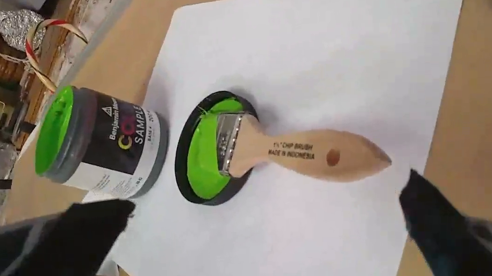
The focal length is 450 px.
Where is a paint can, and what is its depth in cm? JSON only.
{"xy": [104, 143], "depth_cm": 30.8}
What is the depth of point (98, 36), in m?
0.538
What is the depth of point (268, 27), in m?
0.293
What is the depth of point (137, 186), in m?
0.330
